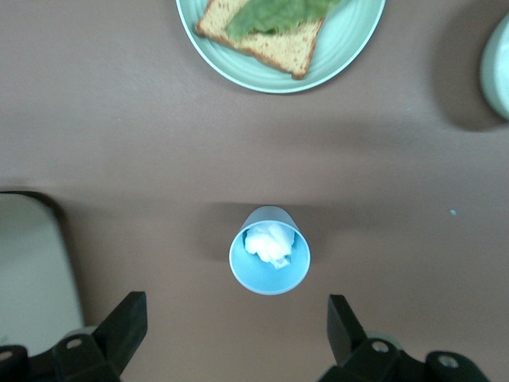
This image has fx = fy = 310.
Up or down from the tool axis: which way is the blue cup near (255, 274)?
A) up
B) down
B)
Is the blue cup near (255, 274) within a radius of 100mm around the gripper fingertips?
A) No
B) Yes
A)
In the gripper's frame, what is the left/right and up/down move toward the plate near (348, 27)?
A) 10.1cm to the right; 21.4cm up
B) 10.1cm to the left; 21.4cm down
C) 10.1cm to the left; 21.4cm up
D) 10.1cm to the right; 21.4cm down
A)
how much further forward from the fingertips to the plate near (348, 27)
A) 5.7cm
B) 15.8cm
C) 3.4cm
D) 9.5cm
B)
